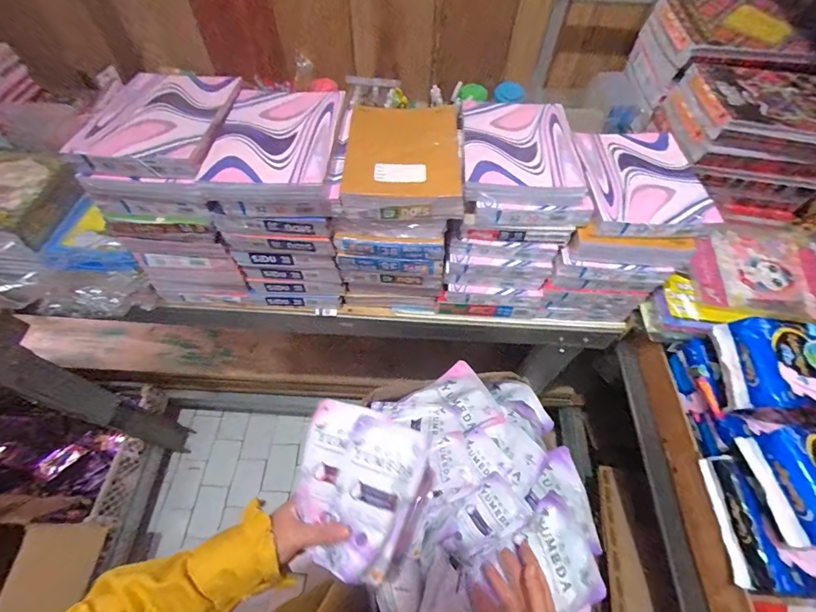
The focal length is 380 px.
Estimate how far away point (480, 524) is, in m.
0.585
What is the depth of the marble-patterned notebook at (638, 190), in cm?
56.9
